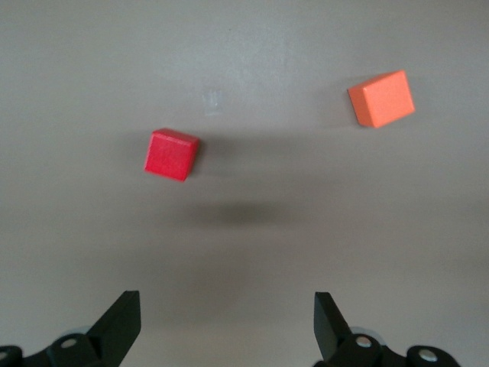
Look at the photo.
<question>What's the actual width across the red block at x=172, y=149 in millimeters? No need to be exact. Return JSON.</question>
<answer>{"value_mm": 53}</answer>
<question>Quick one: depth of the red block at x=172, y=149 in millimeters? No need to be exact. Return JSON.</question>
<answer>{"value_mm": 345}</answer>
